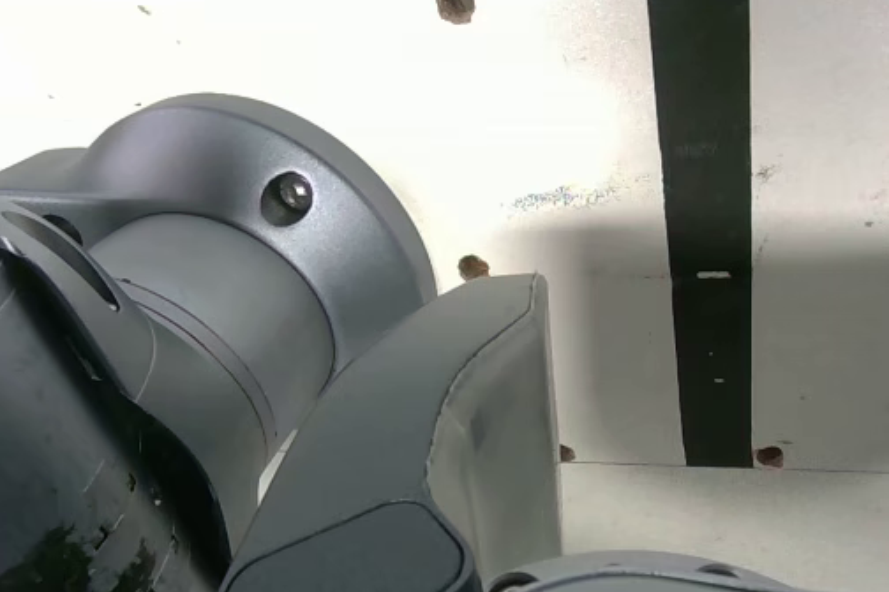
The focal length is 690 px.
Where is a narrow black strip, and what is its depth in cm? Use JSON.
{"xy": [702, 185], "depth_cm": 16.1}
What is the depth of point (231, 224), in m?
0.167
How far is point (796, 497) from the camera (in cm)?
21.4
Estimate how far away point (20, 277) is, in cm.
9.9
